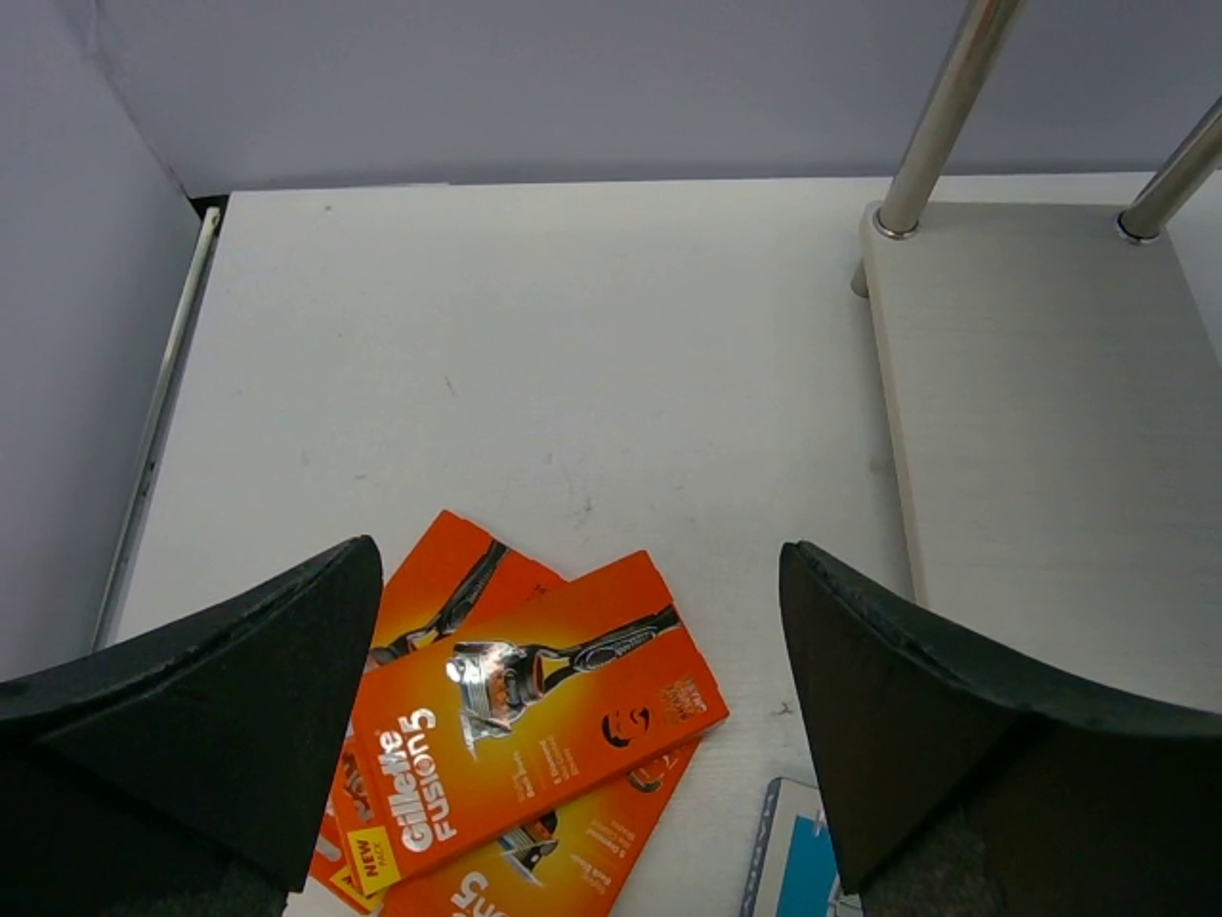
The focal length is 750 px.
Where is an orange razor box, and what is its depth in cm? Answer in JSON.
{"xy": [558, 696], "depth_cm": 38.5}
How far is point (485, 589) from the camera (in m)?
0.436
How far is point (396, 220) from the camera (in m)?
0.589
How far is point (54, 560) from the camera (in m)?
0.466
